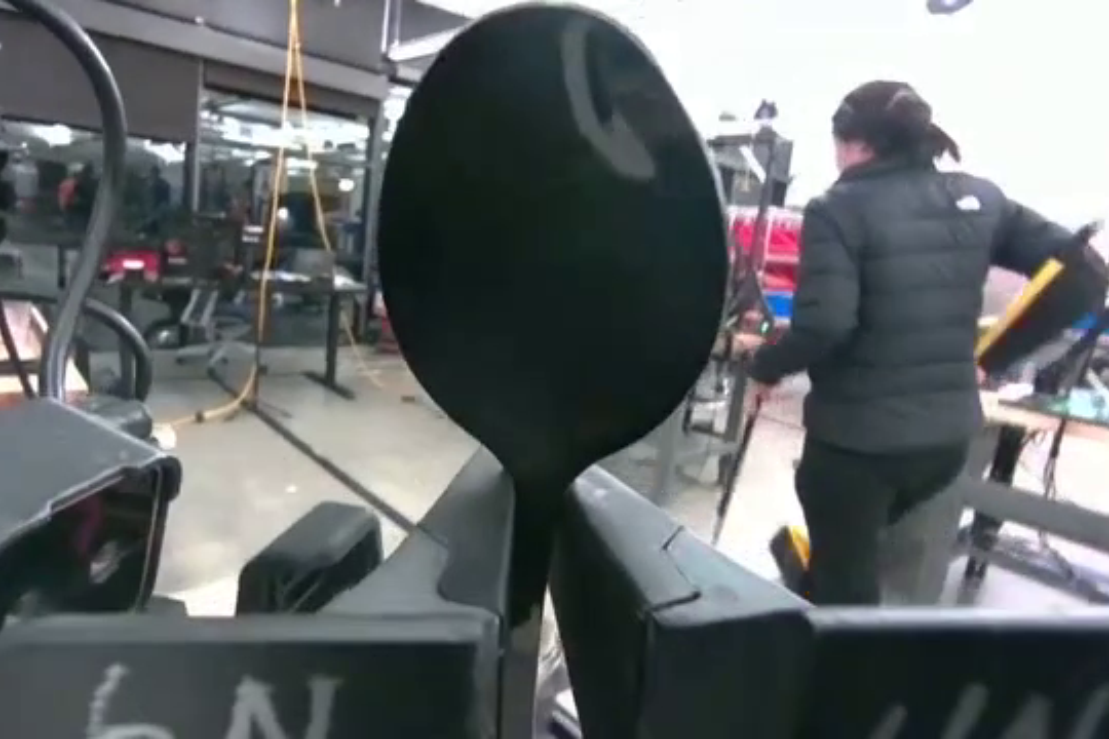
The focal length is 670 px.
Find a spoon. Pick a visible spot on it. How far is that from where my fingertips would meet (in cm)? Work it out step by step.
Where the fingertips would meet: at (542, 476), depth ~ 10.9 cm
Spoon: at (551, 235), depth ~ 7.9 cm
Forward = object depth - fingertip depth = 7.9 - 10.9 = -3.0 cm
Right of the fingertips ~ -0.2 cm
Down from the fingertips ~ -3.4 cm
Straight-line distance = sqrt(forward**2 + right**2 + down**2) = sqrt((-3.0)**2 + (-0.2)**2 + (-3.4)**2) = 4.5 cm
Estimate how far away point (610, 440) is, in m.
0.084
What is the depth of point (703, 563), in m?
0.068
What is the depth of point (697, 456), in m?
3.684
